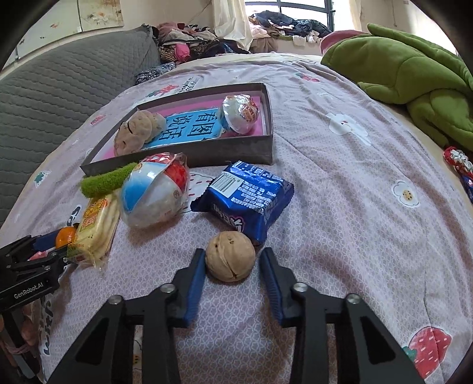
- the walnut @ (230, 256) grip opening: 31 millimetres
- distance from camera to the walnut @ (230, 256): 104 millimetres
